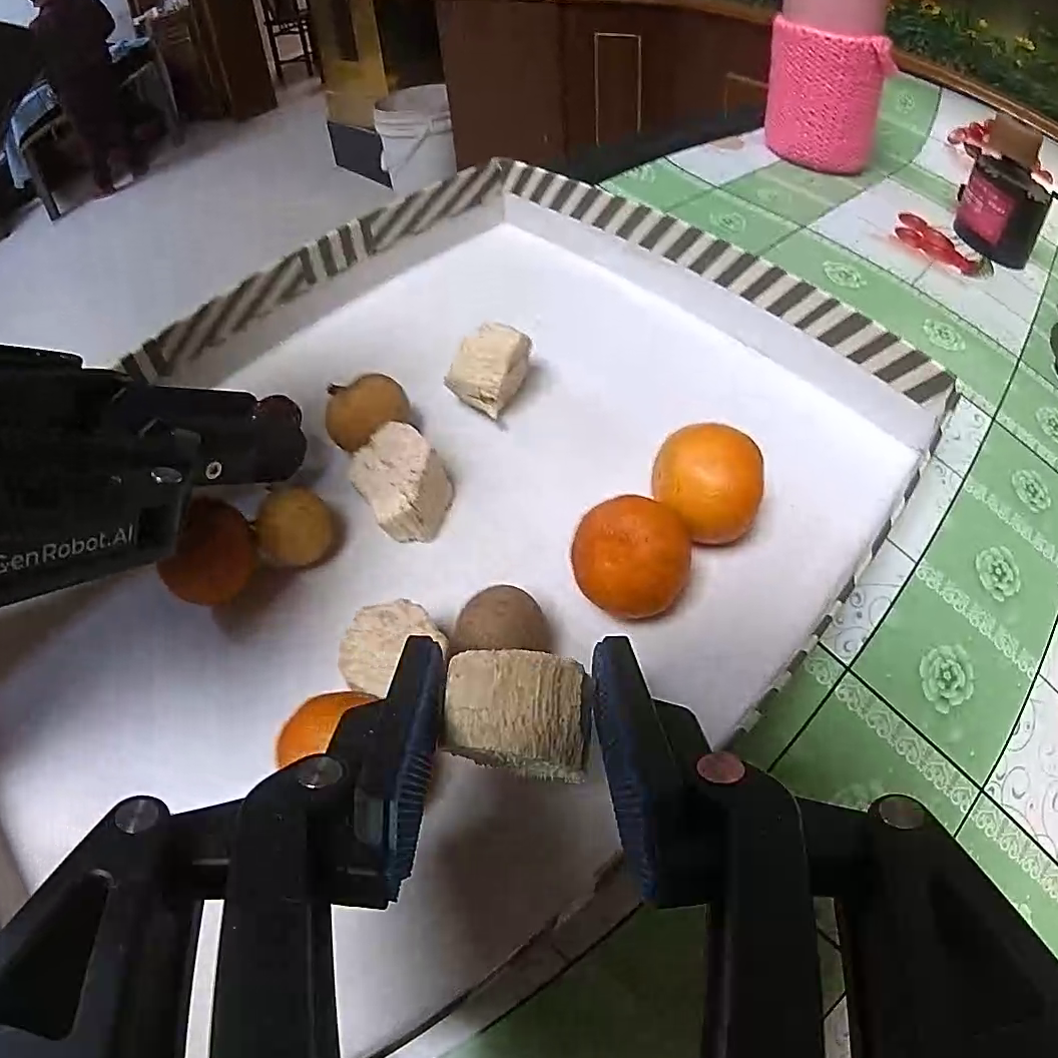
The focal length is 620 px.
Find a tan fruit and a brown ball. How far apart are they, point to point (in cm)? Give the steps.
Tan fruit: at (360, 406), depth ≈ 18.4 cm
Brown ball: at (499, 618), depth ≈ 14.3 cm
Difference across the image ≈ 7.1 cm
Depth difference = 18.4 - 14.3 = 4.1 cm
Straight-line distance = sqrt(difference across the image^2 + depth difference^2) = sqrt(7.1^2 + 4.1^2) = 8.2 cm
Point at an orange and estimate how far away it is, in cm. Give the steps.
Position in the image: (633, 546)
Opposite edges: (631, 495), (631, 618)
Size in the image = 618 - 495 = 123 px
Actual size ≈ 3.0 cm
Depth = focal length * actual size / size in the image = 620 * 3.0 / 123 = 15.1 cm
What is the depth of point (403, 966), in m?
0.109
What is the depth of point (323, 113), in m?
2.670
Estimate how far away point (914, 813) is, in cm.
6.1
